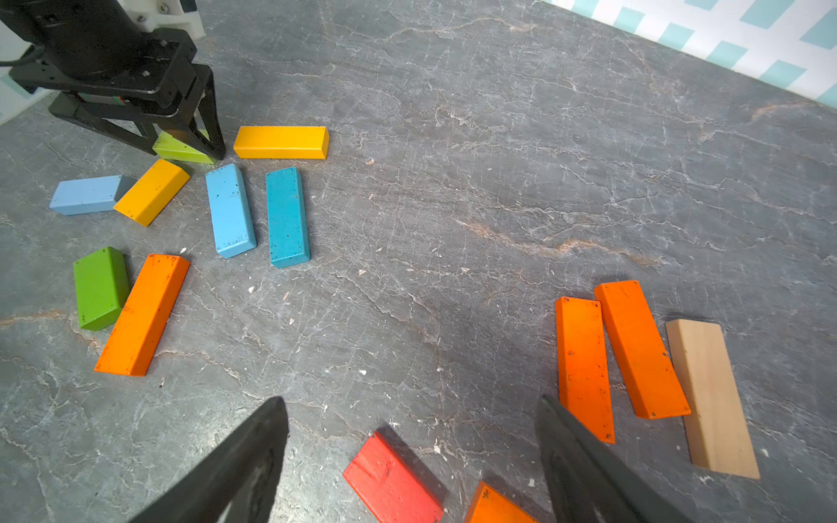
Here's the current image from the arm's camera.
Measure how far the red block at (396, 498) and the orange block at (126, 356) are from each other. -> Approx. 21.9 centimeters
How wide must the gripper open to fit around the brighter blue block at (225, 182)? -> Approx. 3.4 centimeters
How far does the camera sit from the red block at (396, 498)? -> Approx. 18.1 centimeters
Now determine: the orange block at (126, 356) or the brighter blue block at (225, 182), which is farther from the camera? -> The brighter blue block
